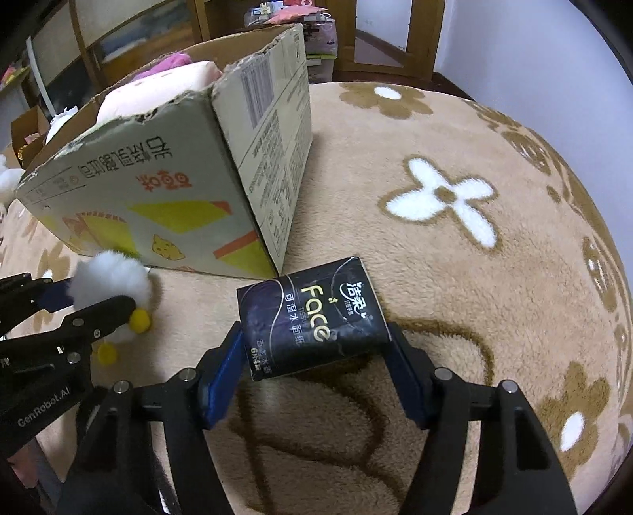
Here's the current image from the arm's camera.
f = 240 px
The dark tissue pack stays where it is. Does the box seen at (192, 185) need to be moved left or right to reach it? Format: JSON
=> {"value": "right"}
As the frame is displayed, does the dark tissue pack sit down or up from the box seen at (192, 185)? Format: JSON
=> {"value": "down"}
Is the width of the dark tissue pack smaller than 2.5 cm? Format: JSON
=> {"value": false}
